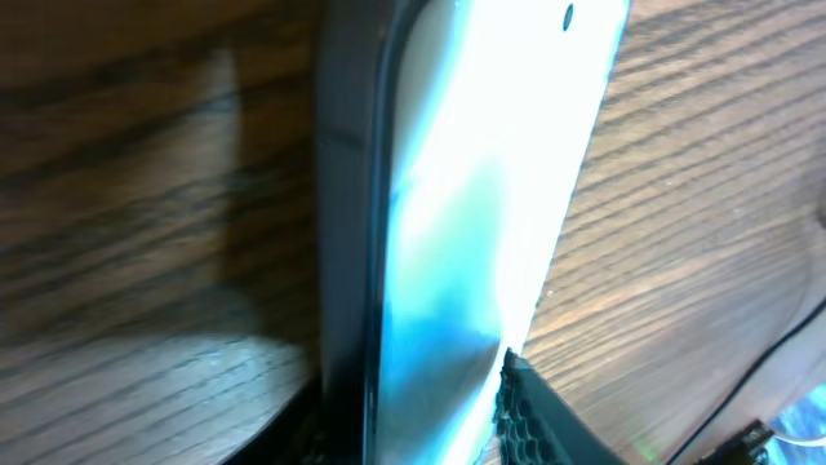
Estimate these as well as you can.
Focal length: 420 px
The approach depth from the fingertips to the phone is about 7 mm.
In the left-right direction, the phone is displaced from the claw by 9 mm right.
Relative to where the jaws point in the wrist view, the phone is 64 mm up.
